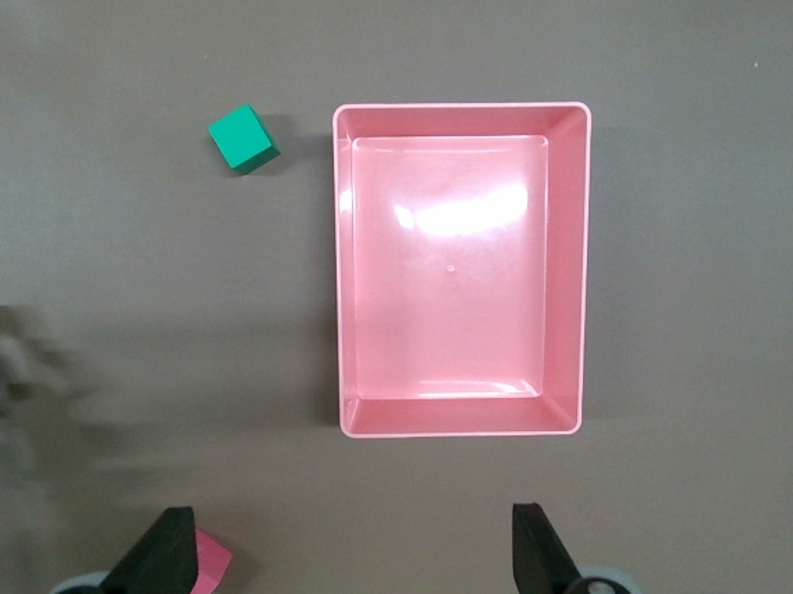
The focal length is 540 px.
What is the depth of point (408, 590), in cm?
66.8
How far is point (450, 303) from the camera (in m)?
0.621
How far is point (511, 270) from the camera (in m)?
0.615
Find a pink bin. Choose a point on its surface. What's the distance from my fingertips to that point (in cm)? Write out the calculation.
Where the fingertips would meet: at (354, 512), depth ≈ 16.4 cm
Pink bin: at (345, 259), depth ≈ 55.5 cm
Ahead = object depth − fingertip depth = 55.5 − 16.4 = 39.1 cm
Right of the fingertips ≈ -3.5 cm
Down from the fingertips ≈ -11.9 cm
Straight-line distance = √(ahead² + right² + down²) = √(39.1² + (-3.5)² + (-11.9)²) = 41.0 cm
